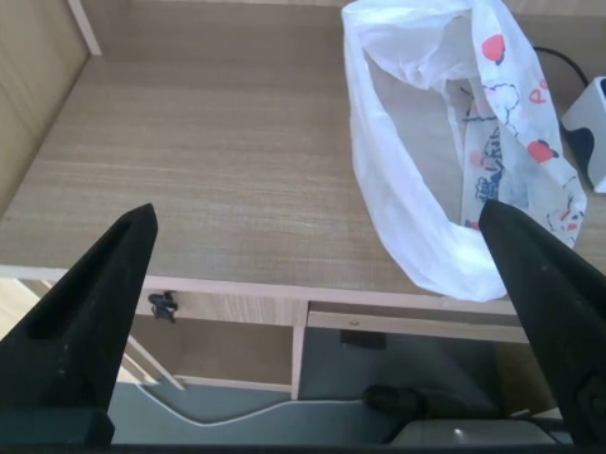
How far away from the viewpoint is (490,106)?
47.2cm

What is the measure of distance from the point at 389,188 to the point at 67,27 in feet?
1.46

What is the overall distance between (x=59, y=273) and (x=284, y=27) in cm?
44.6

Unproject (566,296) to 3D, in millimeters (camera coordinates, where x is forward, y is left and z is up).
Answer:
(94, -56, -15)

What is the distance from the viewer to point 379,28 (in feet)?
1.49

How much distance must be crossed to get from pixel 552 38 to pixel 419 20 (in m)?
0.28

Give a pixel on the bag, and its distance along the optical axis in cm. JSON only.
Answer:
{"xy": [443, 164], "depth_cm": 46.6}

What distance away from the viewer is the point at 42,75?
0.47 meters

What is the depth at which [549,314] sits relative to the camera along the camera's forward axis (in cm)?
9.9

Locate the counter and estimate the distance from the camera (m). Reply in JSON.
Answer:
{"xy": [215, 150], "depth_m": 0.464}

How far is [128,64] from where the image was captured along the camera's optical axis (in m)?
0.54

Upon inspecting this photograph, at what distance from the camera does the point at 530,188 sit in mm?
421

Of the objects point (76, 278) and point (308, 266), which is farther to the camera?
point (308, 266)

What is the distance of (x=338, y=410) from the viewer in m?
0.98

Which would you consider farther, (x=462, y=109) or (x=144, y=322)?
(x=144, y=322)

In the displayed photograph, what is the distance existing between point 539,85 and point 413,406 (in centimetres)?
79.1

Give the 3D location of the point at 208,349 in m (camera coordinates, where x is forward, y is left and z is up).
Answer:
(0.918, 0.211, -0.274)

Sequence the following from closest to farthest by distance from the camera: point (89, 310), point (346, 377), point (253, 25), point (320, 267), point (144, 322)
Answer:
point (89, 310), point (320, 267), point (253, 25), point (144, 322), point (346, 377)

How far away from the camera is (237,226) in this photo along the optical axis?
41.0 centimetres
